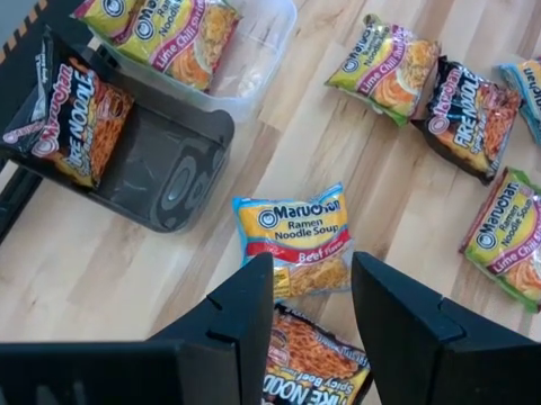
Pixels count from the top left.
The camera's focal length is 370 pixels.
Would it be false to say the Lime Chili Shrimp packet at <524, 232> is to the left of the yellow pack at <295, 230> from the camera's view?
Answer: Yes
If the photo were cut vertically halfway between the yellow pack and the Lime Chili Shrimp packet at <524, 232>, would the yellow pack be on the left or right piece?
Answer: Left
